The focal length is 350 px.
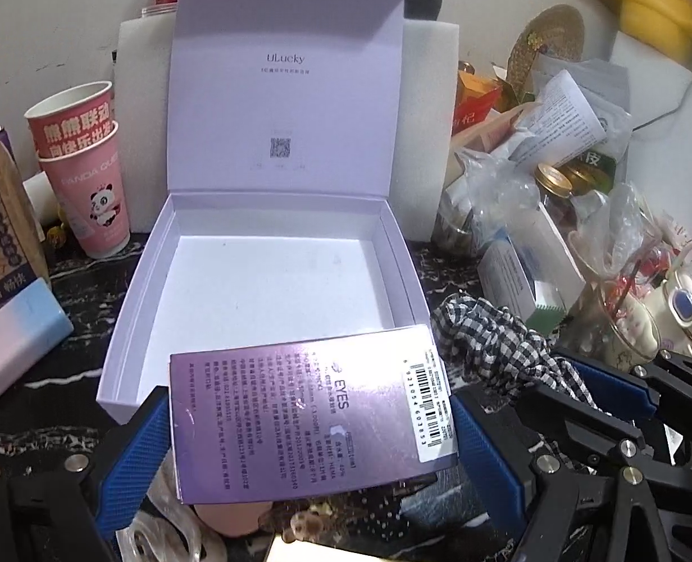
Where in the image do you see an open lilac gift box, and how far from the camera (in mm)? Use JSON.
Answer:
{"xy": [176, 229], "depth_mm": 325}

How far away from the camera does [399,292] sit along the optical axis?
0.992 feet

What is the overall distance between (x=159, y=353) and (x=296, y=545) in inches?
7.18

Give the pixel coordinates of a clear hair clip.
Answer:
[165, 538]

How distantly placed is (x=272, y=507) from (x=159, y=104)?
35.5 centimetres

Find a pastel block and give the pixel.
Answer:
(13, 341)

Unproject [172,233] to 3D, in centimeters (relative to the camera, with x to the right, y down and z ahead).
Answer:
(-17.3, -5.0, 31.3)

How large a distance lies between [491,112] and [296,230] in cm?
28.4

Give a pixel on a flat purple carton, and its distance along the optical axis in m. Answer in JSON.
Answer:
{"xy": [305, 414], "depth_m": 0.099}

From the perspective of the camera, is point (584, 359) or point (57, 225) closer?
point (584, 359)

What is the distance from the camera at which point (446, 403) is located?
0.346 feet

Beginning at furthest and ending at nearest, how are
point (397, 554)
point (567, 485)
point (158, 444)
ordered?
point (397, 554)
point (158, 444)
point (567, 485)

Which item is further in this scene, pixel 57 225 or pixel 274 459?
pixel 57 225

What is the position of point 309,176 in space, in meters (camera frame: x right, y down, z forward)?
(-0.035, -0.103, 0.325)

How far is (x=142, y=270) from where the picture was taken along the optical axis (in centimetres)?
24.3

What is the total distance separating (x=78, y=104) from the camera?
186 mm

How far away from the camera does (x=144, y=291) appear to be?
0.244 metres

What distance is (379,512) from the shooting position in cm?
17.9

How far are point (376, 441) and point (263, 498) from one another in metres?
0.039

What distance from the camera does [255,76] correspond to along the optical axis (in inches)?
10.82

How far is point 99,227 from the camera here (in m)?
0.276
